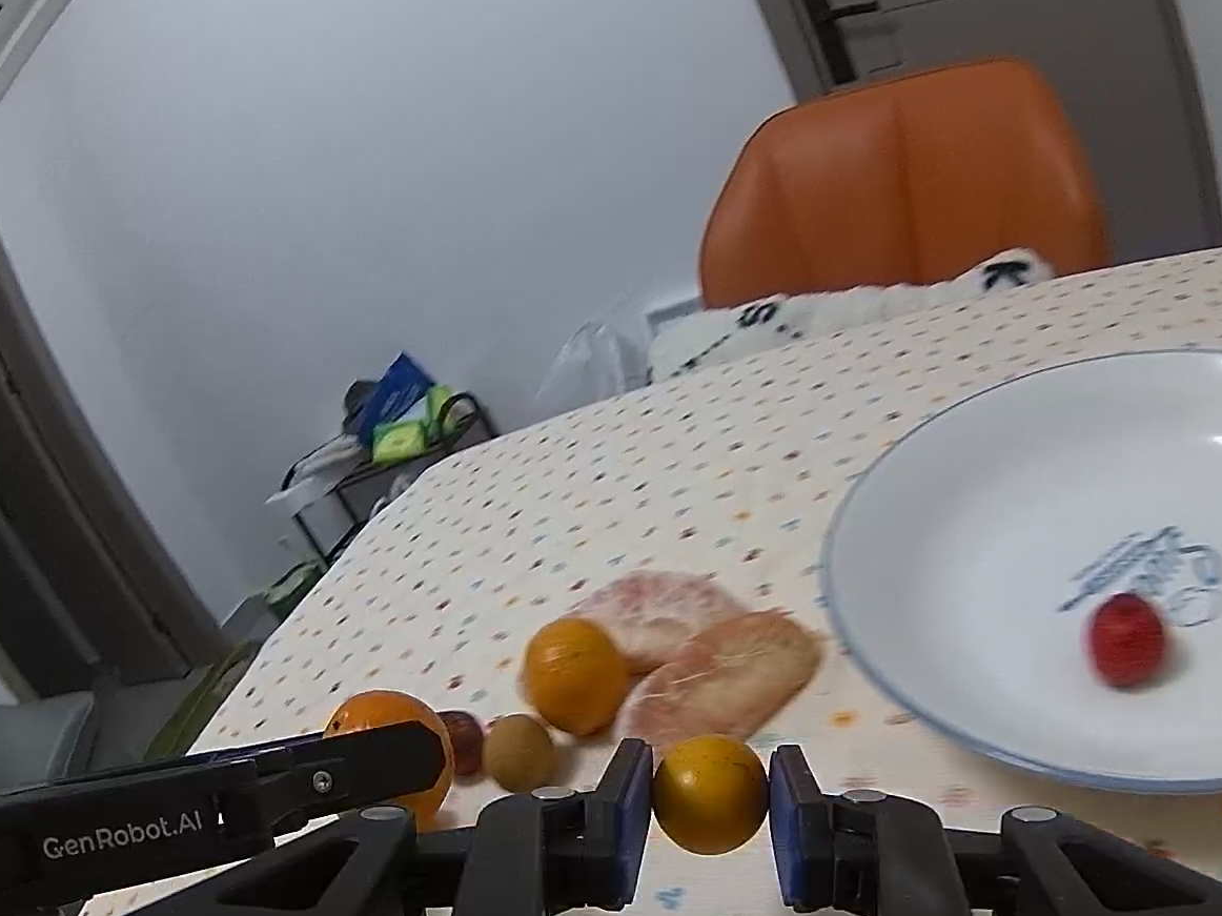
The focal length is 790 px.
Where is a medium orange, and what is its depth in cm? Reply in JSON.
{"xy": [575, 675], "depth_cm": 25.2}
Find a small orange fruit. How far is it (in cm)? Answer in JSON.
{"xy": [710, 794], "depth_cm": 12.3}
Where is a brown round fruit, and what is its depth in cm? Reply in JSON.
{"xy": [517, 752], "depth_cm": 24.4}
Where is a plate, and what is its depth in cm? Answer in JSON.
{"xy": [920, 701], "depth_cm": 17.8}
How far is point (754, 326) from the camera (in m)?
0.785
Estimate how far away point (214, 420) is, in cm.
210.9
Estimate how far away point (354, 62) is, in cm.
144.8
